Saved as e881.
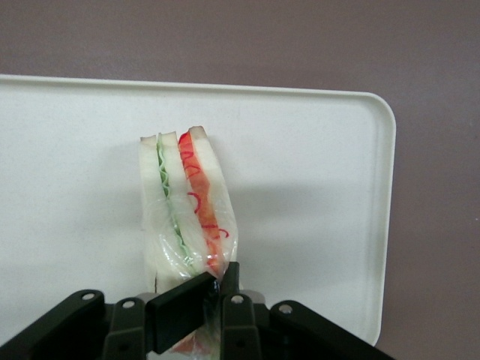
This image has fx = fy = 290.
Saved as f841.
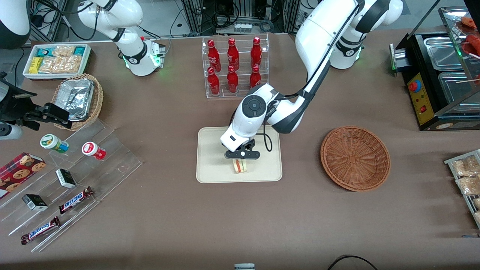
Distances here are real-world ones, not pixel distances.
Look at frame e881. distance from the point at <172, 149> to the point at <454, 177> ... 29.0 cm.
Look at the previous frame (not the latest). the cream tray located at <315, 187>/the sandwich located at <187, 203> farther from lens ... The cream tray.
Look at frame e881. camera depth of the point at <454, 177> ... 30.1 cm.
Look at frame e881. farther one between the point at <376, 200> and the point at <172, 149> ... The point at <376, 200>.
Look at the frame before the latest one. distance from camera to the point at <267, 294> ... 27.0 cm.
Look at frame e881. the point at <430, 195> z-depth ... 29.7 cm.
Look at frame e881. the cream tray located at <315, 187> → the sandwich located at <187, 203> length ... 14.5 cm.
